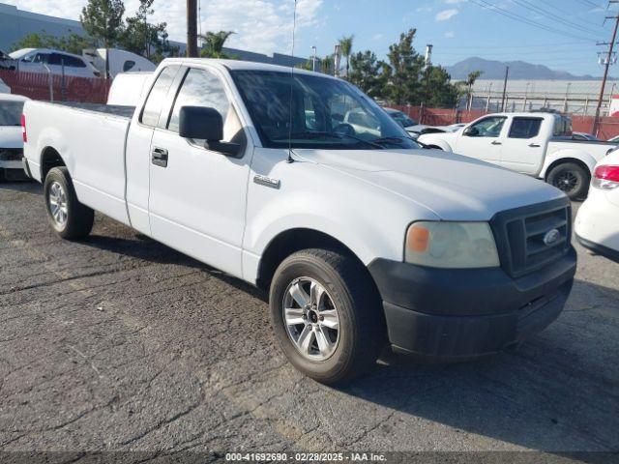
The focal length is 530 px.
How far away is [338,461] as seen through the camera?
2.57m

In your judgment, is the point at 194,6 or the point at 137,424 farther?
the point at 194,6

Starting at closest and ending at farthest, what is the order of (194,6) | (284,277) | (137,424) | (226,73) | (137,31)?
(137,424), (284,277), (226,73), (194,6), (137,31)

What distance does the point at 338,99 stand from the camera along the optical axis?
14.3 feet

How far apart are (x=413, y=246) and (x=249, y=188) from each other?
127cm

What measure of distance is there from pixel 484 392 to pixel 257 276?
1603mm

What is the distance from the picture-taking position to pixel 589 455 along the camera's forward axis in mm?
2707

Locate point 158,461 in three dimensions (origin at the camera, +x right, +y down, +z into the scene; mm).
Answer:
(-712, 1081, 2488)

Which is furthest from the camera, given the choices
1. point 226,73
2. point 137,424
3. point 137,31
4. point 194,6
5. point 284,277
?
point 137,31

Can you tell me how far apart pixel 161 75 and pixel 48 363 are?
8.33ft

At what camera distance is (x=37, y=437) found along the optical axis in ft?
8.52

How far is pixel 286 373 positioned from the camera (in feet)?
10.9

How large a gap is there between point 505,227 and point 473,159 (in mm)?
1551

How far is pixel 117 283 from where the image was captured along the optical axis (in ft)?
15.2

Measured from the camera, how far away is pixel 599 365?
12.0ft

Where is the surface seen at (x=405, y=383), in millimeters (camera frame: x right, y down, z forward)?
(605, 951, 3322)

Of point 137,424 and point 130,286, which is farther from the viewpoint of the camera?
point 130,286

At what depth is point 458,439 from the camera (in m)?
2.79

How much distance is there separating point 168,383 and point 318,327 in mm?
945

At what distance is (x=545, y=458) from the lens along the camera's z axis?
2670 mm

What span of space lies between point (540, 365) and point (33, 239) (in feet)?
17.0

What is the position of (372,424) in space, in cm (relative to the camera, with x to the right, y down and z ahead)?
(34, 104, 286)

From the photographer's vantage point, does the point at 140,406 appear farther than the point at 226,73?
No
